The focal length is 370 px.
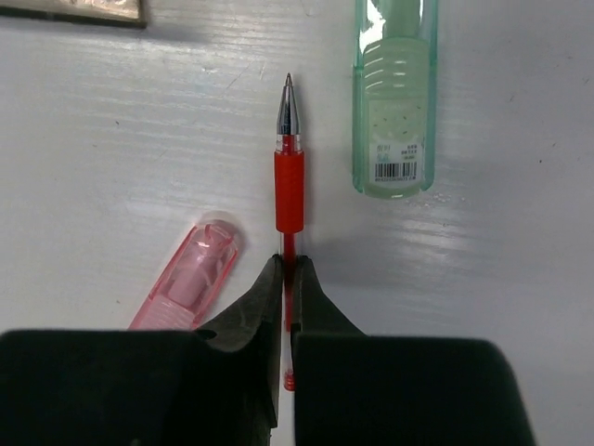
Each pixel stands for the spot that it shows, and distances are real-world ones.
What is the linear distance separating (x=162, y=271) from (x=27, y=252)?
0.201ft

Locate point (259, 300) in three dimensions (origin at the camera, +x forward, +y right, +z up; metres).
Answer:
(0.098, -0.012, -0.022)

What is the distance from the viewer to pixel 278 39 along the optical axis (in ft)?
0.379

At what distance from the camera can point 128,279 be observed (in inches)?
6.27

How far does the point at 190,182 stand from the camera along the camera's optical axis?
0.138 metres

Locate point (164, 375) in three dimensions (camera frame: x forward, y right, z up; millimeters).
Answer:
(32, -12, -14)

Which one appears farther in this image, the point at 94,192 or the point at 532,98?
the point at 94,192

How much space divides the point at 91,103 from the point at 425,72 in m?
0.114

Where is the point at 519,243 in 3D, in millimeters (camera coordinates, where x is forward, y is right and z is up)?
(137, 81, -9)

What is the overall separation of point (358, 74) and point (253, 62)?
35 millimetres

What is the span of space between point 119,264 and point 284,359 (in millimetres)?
138

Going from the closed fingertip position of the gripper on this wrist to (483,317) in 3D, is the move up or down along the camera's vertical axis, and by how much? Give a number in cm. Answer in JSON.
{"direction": "down", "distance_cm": 2.2}

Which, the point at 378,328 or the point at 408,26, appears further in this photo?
the point at 378,328

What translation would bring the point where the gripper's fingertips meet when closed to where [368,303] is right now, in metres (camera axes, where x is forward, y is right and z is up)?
(0.005, 0.032, -0.016)

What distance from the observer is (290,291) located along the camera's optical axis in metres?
0.106

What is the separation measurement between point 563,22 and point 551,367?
138 millimetres

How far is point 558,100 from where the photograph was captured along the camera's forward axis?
116mm

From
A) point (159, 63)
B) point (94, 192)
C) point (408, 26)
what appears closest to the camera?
point (408, 26)

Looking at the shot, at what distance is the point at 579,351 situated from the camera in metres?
0.155

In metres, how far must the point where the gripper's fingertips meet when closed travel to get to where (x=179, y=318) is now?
0.052

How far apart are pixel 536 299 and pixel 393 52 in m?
0.113

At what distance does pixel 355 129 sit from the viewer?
11.9cm

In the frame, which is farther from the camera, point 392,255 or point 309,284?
point 392,255

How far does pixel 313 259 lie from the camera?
147 millimetres

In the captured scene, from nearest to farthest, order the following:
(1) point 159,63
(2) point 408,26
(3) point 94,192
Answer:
(2) point 408,26 < (1) point 159,63 < (3) point 94,192

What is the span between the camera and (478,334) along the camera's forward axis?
15.5 cm

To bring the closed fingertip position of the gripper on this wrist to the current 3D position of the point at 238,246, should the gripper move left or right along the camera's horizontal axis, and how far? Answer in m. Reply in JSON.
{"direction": "left", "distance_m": 0.021}
